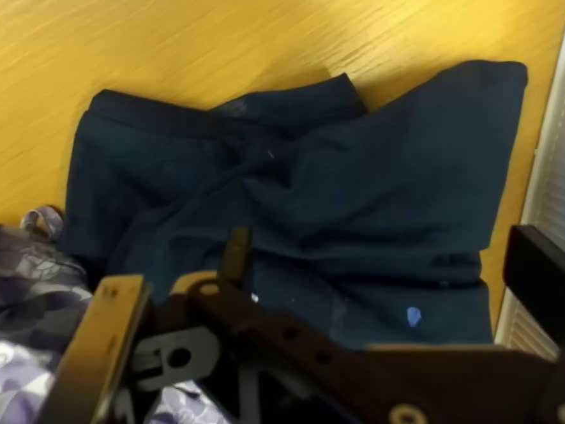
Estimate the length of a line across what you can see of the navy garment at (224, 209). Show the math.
Actual span ≈ 20.8 cm
Opposite edges: (65, 214), (500, 201)
Span in pixels = √((500 − 65)² + (214 − 201)²) = 435 px
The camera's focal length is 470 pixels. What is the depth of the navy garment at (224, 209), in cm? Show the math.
Depth = focal length × actual span ÷ span in pixels = 470 × 20.8 ÷ 435 = 22.5 cm
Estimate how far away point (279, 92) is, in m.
0.228
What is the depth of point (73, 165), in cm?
22.4
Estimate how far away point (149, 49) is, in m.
0.218
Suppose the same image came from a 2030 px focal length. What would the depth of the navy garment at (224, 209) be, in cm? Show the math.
Depth = focal length × actual span ÷ span in pixels = 2030 × 20.8 ÷ 435 = 97.1 cm
